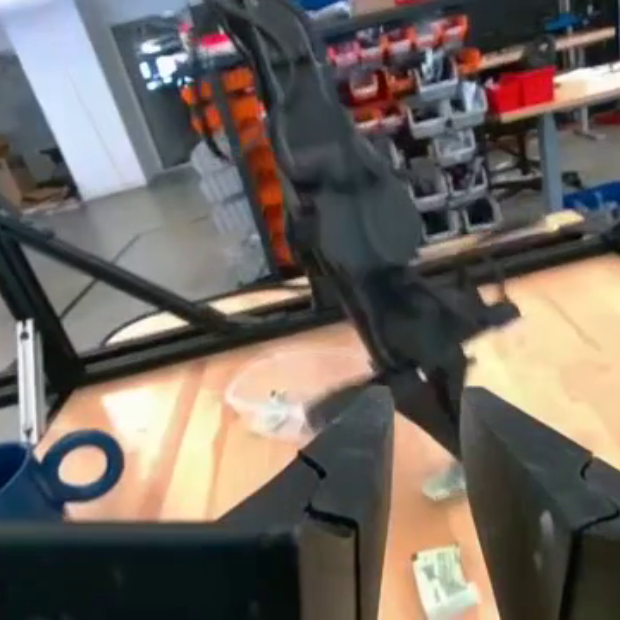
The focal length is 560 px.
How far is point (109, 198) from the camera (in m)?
5.40
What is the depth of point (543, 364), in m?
0.54
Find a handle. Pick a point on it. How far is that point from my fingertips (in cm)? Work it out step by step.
Where the fingertips would meet: pixel (423, 408), depth ≈ 10.9 cm
Handle: pixel (88, 491), depth ≈ 47.3 cm
Forward = object depth - fingertip depth = 47.3 - 10.9 = 36.4 cm
Right of the fingertips ≈ -25.0 cm
Down from the fingertips ≈ 13.4 cm
Distance = sqrt(forward^2 + right^2 + down^2) = sqrt(36.4^2 + (-25.0)^2 + 13.4^2) = 46.1 cm
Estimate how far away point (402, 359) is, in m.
0.39
